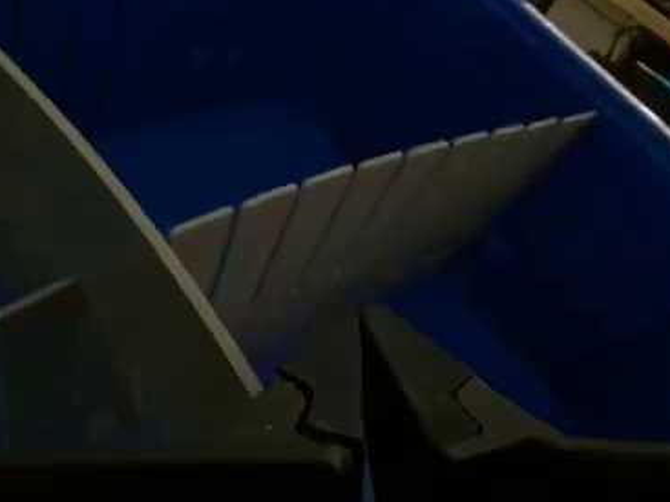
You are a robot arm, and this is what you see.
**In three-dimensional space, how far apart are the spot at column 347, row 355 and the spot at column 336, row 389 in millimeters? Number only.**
10

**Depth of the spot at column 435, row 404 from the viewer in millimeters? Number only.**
69

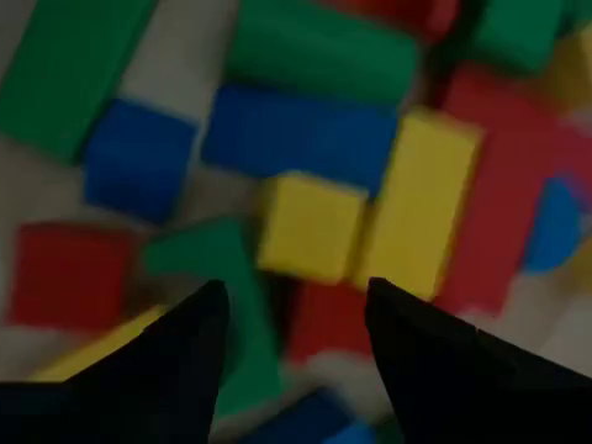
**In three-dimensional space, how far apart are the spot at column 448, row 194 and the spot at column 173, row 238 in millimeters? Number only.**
97

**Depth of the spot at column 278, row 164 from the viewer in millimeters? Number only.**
149

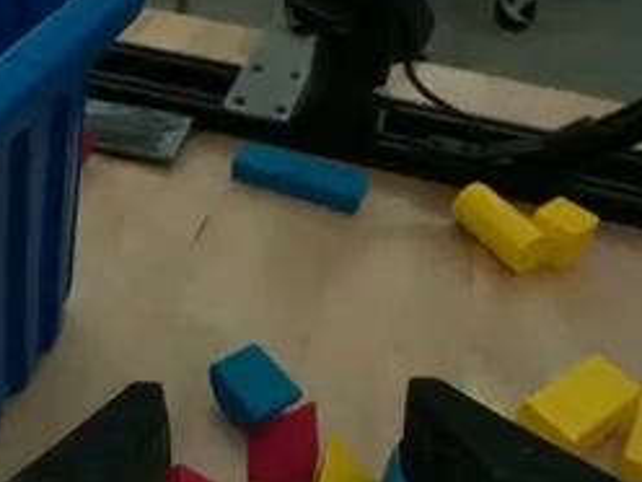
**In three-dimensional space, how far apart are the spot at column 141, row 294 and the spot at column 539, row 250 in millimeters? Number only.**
249

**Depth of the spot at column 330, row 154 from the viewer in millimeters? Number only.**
618

